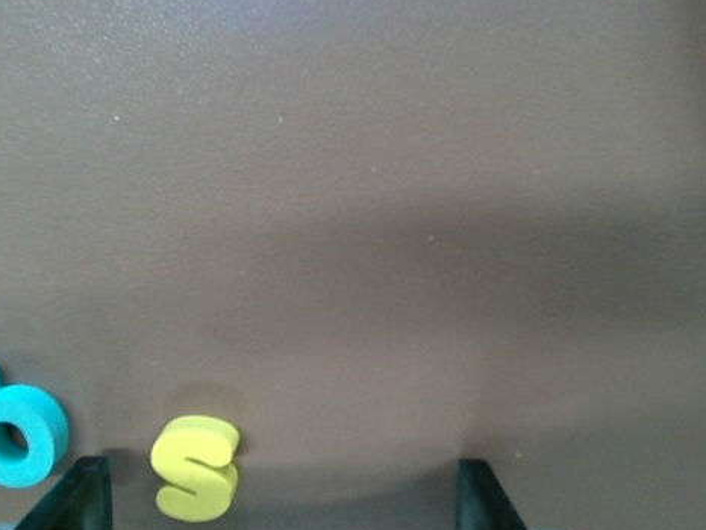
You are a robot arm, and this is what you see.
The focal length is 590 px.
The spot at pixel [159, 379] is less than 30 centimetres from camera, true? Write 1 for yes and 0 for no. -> 1
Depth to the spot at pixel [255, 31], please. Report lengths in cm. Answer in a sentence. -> From the viewpoint of this photo, the spot at pixel [255, 31] is 12.2 centimetres away.
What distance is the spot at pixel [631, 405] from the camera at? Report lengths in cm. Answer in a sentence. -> The distance from the camera to the spot at pixel [631, 405] is 13.8 centimetres.
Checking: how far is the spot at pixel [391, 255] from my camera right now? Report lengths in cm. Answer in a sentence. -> From the lens, the spot at pixel [391, 255] is about 13.2 centimetres away.
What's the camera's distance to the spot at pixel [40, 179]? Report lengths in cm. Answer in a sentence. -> The spot at pixel [40, 179] has a depth from the camera of 13.1 centimetres.
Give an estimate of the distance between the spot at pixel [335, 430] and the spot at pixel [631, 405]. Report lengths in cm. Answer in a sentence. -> The actual distance between the spot at pixel [335, 430] and the spot at pixel [631, 405] is close to 6.9 centimetres.
